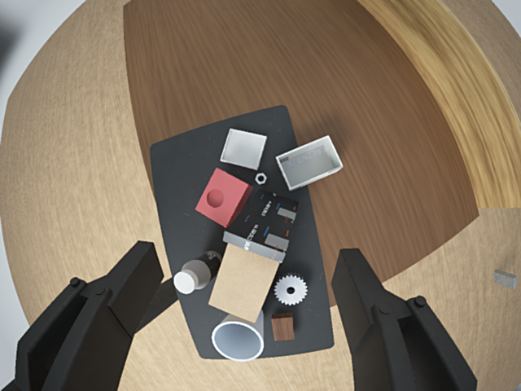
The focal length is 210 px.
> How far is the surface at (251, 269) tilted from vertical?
approx. 90 deg
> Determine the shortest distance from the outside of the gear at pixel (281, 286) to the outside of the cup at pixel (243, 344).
approx. 3.8 centimetres
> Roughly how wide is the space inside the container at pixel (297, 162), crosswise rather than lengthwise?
approx. 4.6 centimetres
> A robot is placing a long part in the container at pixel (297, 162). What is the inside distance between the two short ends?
approx. 8.0 centimetres
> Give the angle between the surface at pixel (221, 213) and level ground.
approx. 0 deg
